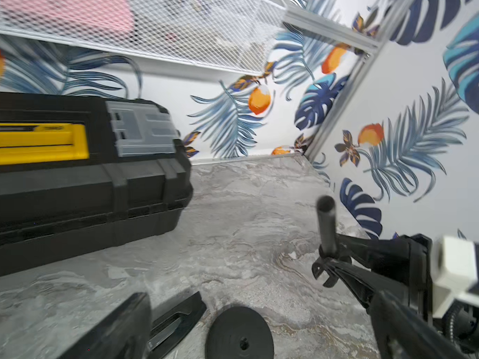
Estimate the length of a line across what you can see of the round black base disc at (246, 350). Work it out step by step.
Real span ≈ 11.4 cm
Edges: (205, 350), (273, 350)
Span in pixels = 273 − 205 = 68 px
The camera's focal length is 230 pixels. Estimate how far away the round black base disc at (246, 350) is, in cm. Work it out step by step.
Distance = focal length × real span / span in pixels = 230 × 11.4 / 68 = 38.6 cm
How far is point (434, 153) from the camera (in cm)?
60.5
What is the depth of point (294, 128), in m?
0.799
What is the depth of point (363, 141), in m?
0.758
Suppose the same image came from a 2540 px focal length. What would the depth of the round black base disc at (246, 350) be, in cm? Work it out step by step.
Distance = focal length × real span / span in pixels = 2540 × 11.4 / 68 = 425.8 cm
